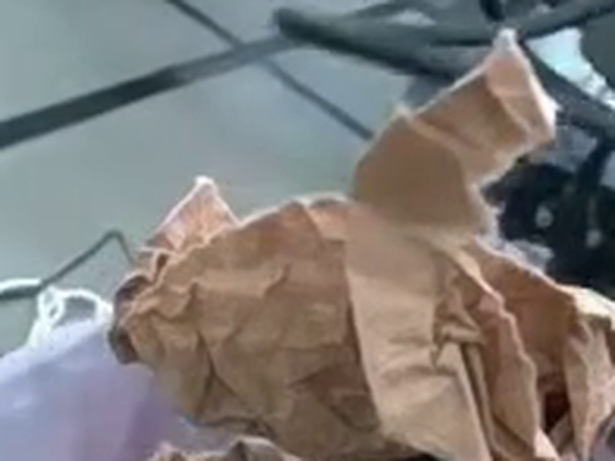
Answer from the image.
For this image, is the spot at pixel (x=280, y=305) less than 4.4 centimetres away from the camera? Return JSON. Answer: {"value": false}
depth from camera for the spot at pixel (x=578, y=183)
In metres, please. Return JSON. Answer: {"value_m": 0.336}
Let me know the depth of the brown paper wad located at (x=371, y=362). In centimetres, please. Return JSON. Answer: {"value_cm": 9.8}
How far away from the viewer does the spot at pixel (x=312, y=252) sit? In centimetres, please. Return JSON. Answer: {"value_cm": 10.9}
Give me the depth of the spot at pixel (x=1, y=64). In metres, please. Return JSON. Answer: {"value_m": 2.384}
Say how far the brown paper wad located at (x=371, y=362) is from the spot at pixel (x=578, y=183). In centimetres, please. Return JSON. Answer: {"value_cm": 25.4}
